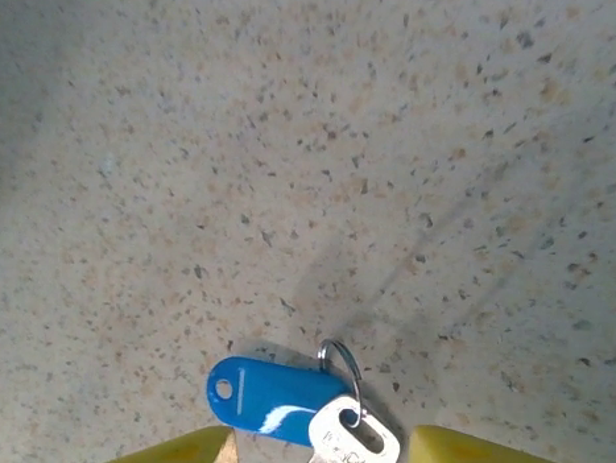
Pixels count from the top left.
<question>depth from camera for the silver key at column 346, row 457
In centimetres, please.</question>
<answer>13.8</answer>
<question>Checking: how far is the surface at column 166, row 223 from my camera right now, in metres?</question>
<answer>0.194</answer>
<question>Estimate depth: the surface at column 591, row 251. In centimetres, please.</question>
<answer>11.7</answer>
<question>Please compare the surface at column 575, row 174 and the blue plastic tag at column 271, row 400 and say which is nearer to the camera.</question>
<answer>surface at column 575, row 174</answer>
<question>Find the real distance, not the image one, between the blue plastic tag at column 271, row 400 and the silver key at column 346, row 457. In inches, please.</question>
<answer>1.1</answer>
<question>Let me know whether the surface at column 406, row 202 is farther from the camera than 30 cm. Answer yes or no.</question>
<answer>no</answer>
